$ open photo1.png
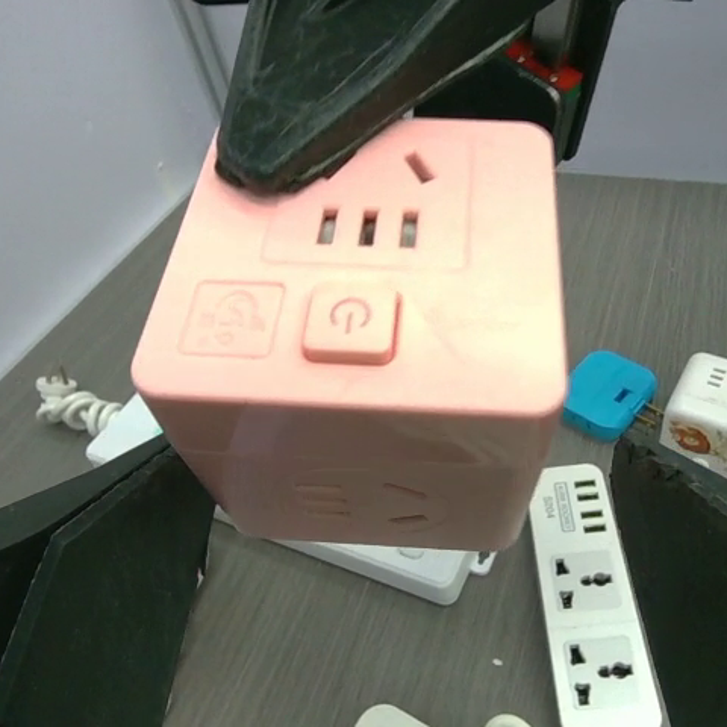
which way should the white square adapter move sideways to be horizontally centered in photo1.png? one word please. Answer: Left.
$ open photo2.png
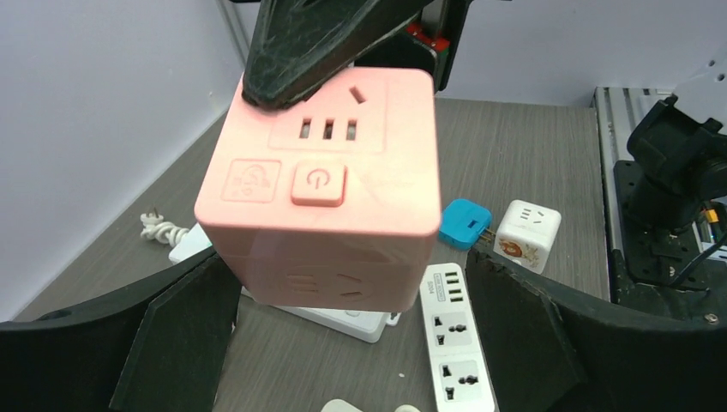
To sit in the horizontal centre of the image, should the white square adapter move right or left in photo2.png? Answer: Left.
